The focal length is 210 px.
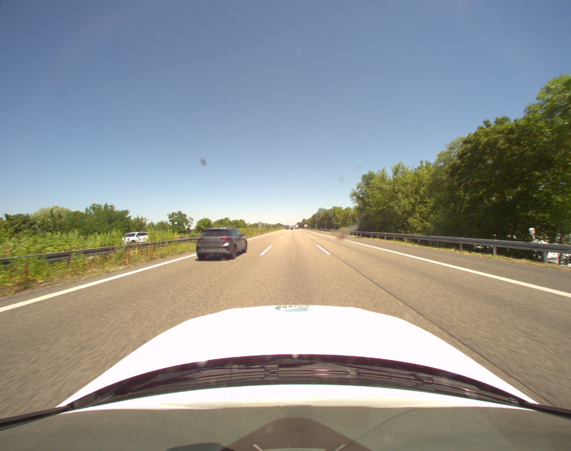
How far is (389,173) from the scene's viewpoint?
23.8m

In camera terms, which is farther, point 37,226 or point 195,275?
point 37,226

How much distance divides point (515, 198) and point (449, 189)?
4.20m

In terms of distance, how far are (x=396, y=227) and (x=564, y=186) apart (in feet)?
44.8

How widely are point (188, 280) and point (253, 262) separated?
347cm

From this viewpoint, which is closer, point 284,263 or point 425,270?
point 425,270

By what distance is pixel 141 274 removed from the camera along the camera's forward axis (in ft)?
24.0

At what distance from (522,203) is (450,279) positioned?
10.0 meters

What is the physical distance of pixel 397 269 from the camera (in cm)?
729

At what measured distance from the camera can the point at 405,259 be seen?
9794 millimetres

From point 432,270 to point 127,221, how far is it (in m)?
48.6

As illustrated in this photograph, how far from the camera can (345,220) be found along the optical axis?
181 ft

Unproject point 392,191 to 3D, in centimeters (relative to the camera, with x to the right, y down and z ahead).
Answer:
(1192, -379, 2477)

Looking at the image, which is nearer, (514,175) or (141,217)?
(514,175)

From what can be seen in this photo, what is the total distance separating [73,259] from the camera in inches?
301

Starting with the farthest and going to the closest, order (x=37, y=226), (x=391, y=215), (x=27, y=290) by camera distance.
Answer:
(x=37, y=226), (x=391, y=215), (x=27, y=290)

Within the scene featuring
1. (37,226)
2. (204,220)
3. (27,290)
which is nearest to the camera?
(27,290)

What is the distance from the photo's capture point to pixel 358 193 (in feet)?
121

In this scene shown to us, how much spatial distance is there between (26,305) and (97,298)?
120cm

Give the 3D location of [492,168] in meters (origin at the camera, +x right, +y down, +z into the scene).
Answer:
(12.41, -3.34, 13.05)

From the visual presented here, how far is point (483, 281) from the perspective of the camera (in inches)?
225

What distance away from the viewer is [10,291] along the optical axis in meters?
5.48

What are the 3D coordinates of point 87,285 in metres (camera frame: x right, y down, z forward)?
(-5.57, 1.68, 5.89)
